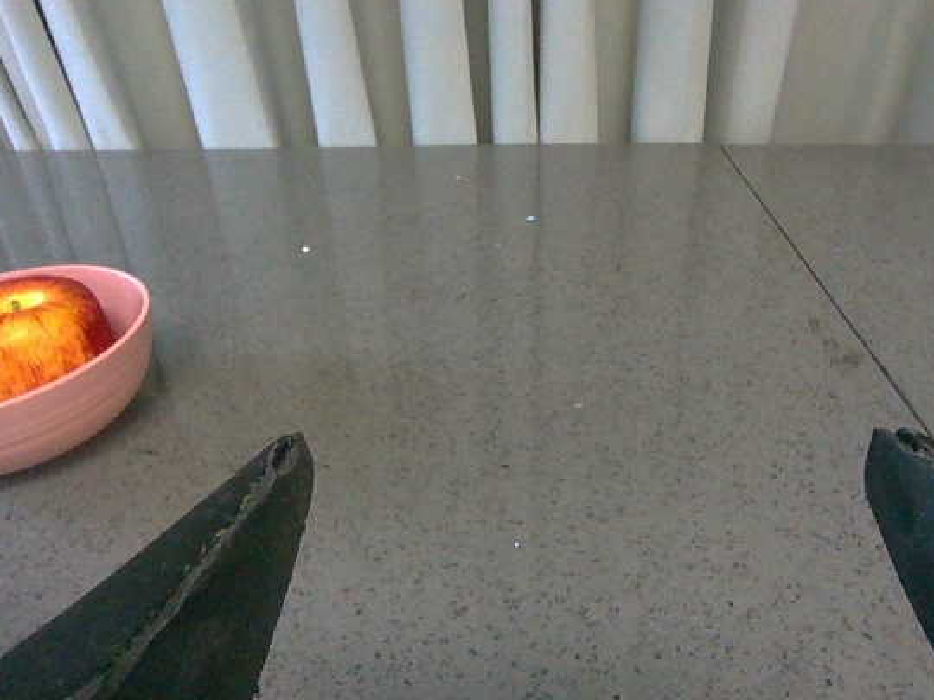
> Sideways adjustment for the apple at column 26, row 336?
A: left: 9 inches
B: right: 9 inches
A
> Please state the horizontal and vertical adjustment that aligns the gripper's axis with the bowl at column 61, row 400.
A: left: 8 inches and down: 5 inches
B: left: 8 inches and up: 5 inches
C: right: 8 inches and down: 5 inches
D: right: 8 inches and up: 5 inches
A
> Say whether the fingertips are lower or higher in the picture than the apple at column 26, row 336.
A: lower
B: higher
A
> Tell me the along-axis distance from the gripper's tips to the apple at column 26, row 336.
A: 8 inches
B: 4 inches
A
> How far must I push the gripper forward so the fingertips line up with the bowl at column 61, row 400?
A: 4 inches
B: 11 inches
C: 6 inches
C
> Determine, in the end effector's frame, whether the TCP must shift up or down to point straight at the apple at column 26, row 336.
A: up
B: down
B
